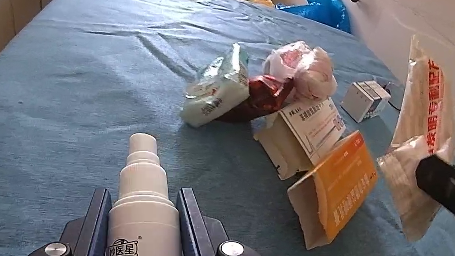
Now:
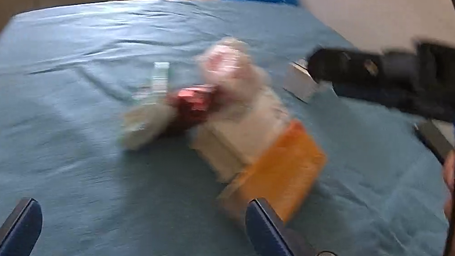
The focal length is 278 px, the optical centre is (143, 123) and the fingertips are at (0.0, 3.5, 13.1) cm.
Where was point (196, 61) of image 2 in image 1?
[260, 58]
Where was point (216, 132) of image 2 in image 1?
[287, 125]
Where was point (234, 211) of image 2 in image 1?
[300, 206]
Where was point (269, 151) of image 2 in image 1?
[336, 154]
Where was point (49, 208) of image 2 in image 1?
[92, 166]
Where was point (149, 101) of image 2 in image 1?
[222, 78]
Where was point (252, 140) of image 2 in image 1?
[317, 143]
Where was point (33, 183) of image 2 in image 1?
[77, 136]
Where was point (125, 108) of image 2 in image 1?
[188, 83]
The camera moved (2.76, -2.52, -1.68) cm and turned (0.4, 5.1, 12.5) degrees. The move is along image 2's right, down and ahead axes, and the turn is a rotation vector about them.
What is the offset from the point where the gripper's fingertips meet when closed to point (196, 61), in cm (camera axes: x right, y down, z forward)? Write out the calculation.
Same point in image 1: (260, 58)
Lens distortion: too large to triangulate
Depth ≈ 35.7 cm
Right of the camera ≈ 7.0 cm
Down from the camera ≈ -8.2 cm
From the fingertips = (right, down, depth) - fingertips = (7.0, -8.2, 35.7) - (0.0, 3.5, 13.1) = (7.0, -11.7, 22.6) cm
Between the fingers? no
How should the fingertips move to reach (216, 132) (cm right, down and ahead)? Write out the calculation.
Same point in image 1: (287, 125)
Lens distortion: too large to triangulate
Depth ≈ 20.3 cm
Right of the camera = (x - centre x) · depth / focal length = (216 - 143) · 20.3 / 278 = 5.3 cm
Down from the camera = (y - centre y) · depth / focal length = (132 - 123) · 20.3 / 278 = 0.7 cm
From the fingertips = (right, down, depth) - fingertips = (5.3, 0.7, 20.3) - (0.0, 3.5, 13.1) = (5.3, -2.8, 7.2) cm
Between the fingers? no
